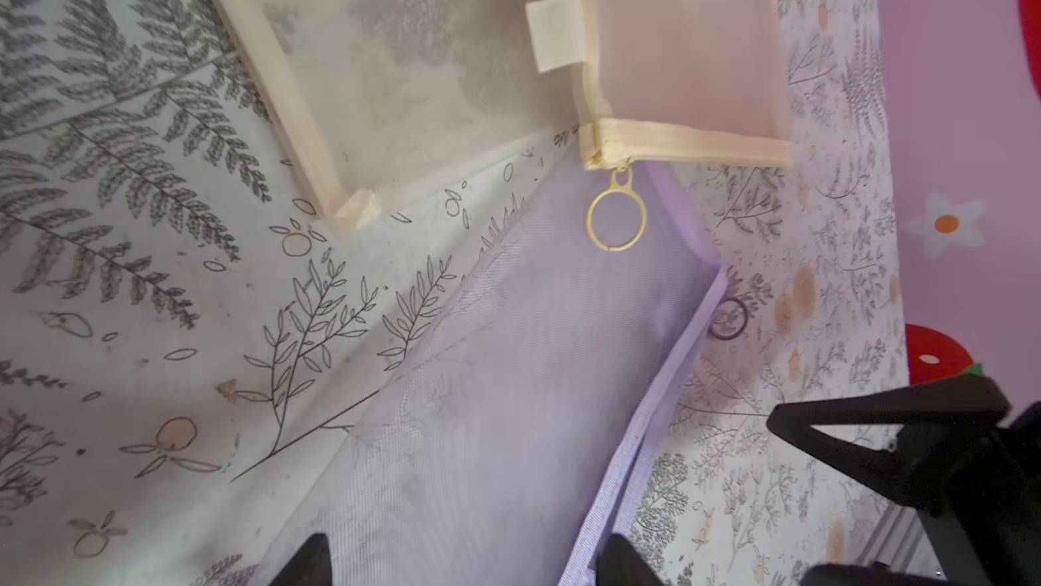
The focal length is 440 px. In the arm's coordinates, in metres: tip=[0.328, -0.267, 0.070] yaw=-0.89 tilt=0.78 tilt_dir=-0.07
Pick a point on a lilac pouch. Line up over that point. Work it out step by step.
Lilac pouch: pixel (481, 480)
Spot straight below the gripper: (374, 477)
Error right in the picture ≈ 0.042 m
Error up in the picture ≈ -0.008 m
Picture right, in the arm's axes = (cos(yaw), sin(yaw)) = (cos(-0.89), sin(-0.89)) = (0.629, -0.777)
Picture up, in the arm's axes = (-sin(yaw), cos(yaw)) = (0.777, 0.629)
Move = error right × picture right + error up × picture up = 0.042 × (0.629, -0.777) + (-0.008) × (0.777, 0.629) = (0.020, -0.038) m
Goal = tip + move = (0.328, -0.267) + (0.020, -0.038) = (0.348, -0.305) m
Distance to move = √(0.020² + (-0.038)²) = 0.043 m
Lined up to begin with (within 0.02 m)? 0.043 ≥ 0.02, so no
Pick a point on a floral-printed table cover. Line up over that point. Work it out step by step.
Floral-printed table cover: pixel (128, 345)
Spot straight below the gripper: (374, 477)
Error right in the picture ≈ -0.063 m
Error up in the picture ≈ 0.041 m
Picture right, in the arm's axes = (cos(yaw), sin(yaw)) = (cos(-0.89), sin(-0.89)) = (0.629, -0.777)
Picture up, in the arm's axes = (-sin(yaw), cos(yaw)) = (0.777, 0.629)
Move = error right × picture right + error up × picture up = -0.063 × (0.629, -0.777) + 0.041 × (0.777, 0.629) = (-0.008, 0.075) m
Goal = tip + move = (0.328, -0.267) + (-0.008, 0.075) = (0.320, -0.192) m
Distance to move = √((-0.008)² + 0.075²) = 0.075 m
Lined up to begin with (within 0.02 m)? 0.075 ≥ 0.02, so no
